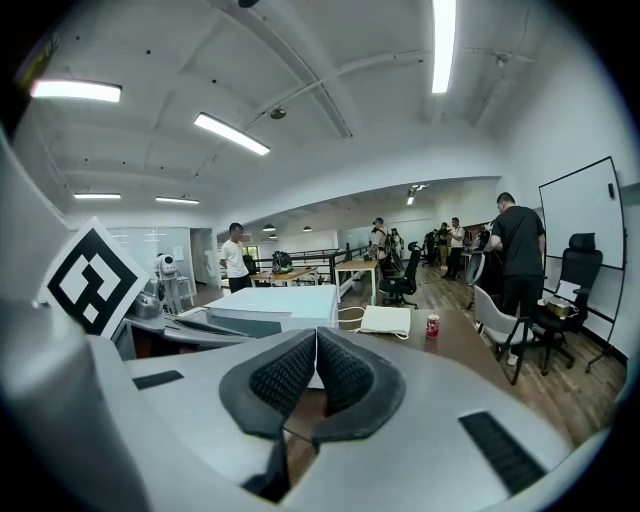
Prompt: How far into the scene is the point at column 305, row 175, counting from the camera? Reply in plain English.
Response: The point at column 305, row 175 sits about 10.3 ft away.

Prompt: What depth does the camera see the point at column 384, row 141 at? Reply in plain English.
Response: Around 7.7 ft.

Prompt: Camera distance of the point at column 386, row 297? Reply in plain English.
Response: Looks like 8.8 ft.

